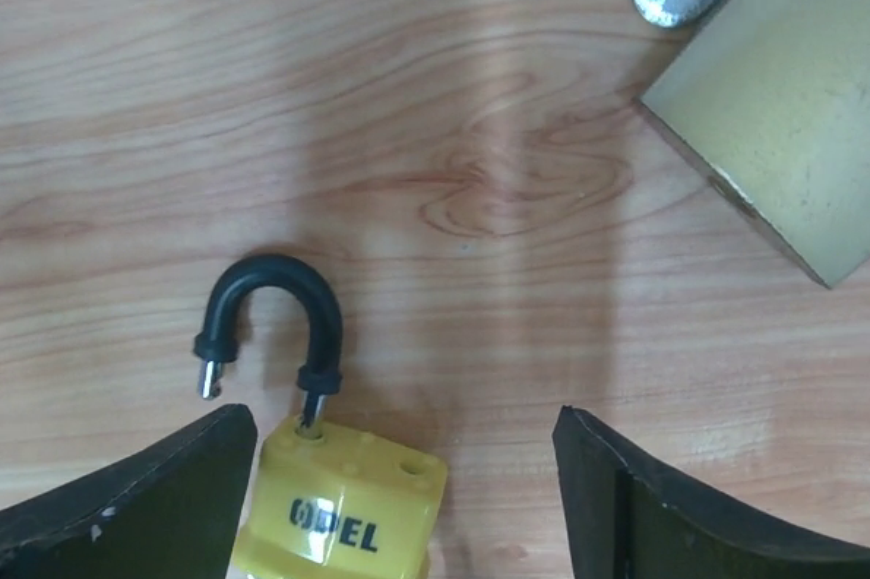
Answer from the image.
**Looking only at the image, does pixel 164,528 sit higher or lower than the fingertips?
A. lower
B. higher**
A

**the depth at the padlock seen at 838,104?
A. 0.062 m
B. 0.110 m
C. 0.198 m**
B

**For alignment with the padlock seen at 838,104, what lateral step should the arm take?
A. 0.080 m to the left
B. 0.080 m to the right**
B

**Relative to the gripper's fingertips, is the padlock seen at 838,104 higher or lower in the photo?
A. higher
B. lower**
A

